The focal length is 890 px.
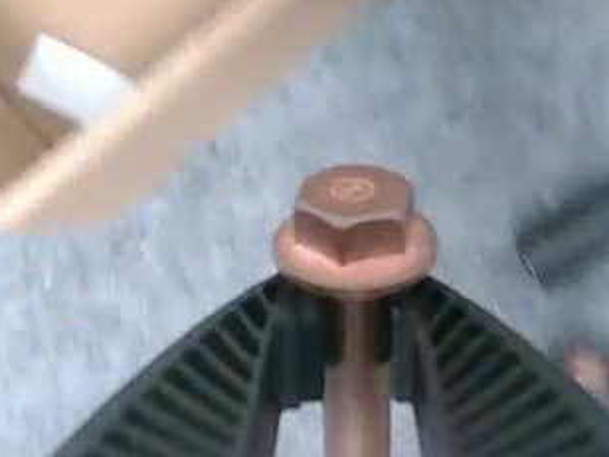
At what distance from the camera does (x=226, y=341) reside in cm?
11.4

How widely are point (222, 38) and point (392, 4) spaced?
0.255ft

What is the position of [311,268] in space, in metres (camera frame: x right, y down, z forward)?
(0.001, 0.005, 0.120)

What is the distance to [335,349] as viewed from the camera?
5.02 inches

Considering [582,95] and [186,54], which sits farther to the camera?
[582,95]

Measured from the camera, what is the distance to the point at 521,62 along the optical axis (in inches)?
9.94

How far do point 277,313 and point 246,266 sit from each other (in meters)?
0.151

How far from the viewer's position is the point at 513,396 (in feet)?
0.327

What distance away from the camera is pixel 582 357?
0.791 ft

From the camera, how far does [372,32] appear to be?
25.9 cm

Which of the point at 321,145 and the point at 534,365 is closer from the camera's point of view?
the point at 534,365

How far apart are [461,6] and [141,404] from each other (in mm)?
185

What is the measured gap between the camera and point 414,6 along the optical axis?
25.7 centimetres

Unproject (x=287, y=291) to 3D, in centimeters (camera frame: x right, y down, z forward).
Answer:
(-0.2, 0.8, 12.3)

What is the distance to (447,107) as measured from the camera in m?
0.257

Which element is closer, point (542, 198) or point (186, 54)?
point (186, 54)

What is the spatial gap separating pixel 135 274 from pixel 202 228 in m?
0.024
